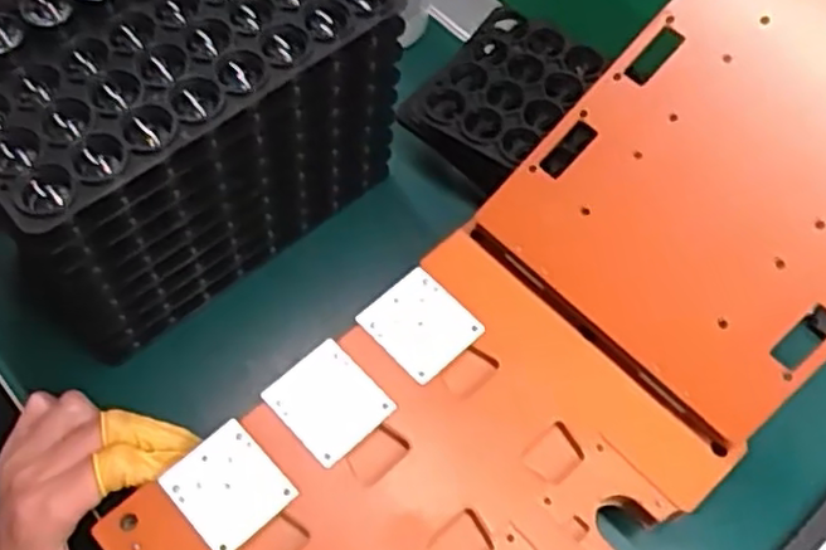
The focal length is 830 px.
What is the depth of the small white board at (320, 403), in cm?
39.2
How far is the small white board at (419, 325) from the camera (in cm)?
41.2
